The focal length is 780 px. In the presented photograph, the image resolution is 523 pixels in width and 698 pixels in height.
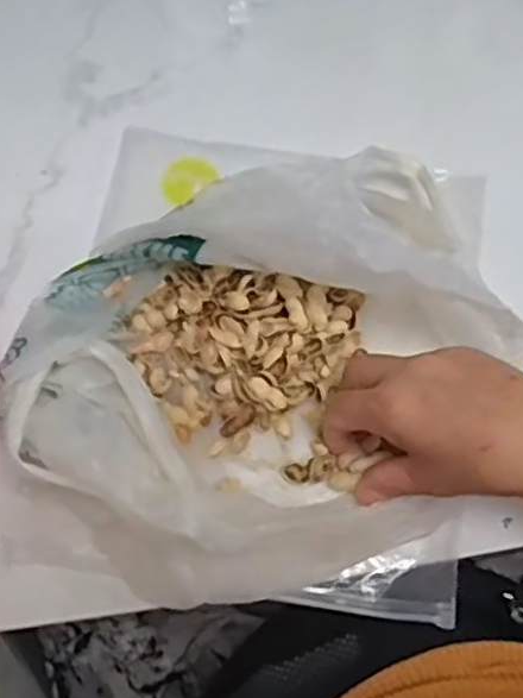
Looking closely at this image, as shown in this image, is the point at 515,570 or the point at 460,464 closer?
the point at 460,464

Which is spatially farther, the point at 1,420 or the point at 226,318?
the point at 226,318

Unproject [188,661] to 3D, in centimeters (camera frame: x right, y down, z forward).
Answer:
(-5.4, 23.0, 56.2)

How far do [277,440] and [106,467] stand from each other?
0.111 meters

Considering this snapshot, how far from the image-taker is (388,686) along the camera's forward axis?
1.244ft

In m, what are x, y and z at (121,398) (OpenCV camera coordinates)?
(-0.076, 0.028, 0.424)

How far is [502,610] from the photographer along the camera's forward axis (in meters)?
0.417

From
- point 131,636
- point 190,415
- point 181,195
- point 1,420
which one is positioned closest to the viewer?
point 1,420

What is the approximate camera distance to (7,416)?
39.8 cm

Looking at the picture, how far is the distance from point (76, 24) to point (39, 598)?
42.9 centimetres

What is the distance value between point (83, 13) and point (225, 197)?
0.884 ft

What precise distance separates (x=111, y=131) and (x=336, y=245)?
0.234m

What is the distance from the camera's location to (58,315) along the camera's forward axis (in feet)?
1.459

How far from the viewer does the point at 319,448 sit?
44.2 centimetres

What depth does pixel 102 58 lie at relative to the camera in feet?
1.950

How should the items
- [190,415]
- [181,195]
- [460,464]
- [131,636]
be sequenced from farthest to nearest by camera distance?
[131,636]
[181,195]
[190,415]
[460,464]

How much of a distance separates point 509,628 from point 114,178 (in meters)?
0.377

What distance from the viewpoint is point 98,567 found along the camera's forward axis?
1.380 ft

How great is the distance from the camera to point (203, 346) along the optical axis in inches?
17.65

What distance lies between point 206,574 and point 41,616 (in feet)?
0.300

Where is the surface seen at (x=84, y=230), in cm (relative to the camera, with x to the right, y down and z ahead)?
(-11.6, -7.8, 52.2)

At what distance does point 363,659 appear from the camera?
47.5 centimetres
